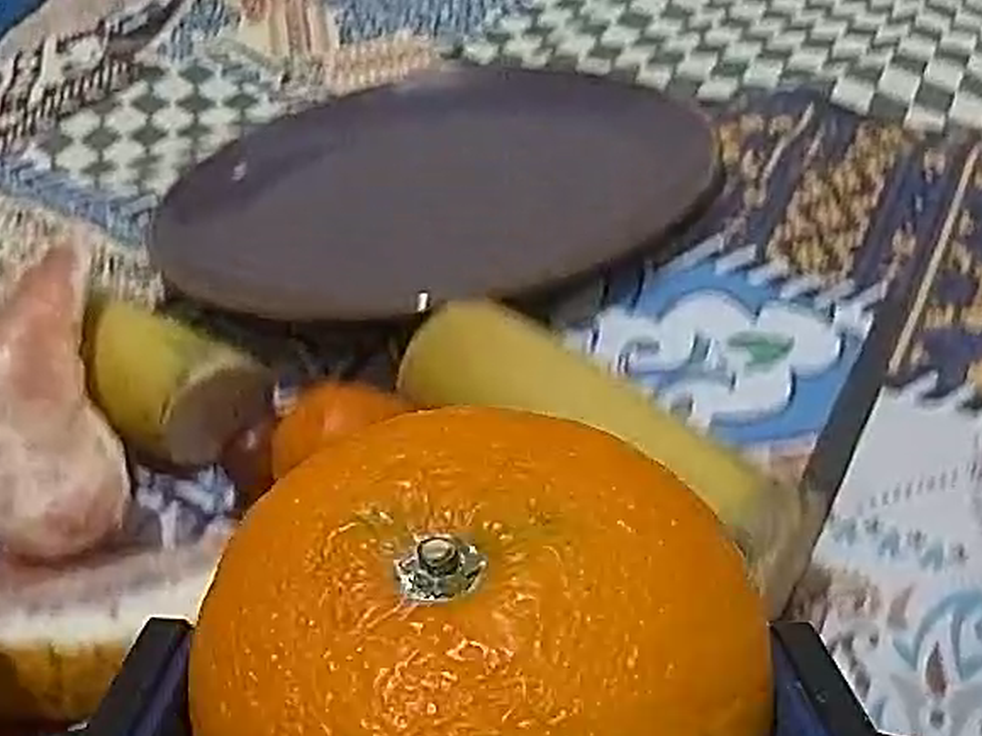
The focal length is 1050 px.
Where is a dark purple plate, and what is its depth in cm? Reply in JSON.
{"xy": [394, 200], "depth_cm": 36.1}
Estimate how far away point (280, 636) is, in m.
0.09
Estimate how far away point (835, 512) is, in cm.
21.8
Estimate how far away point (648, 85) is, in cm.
41.5
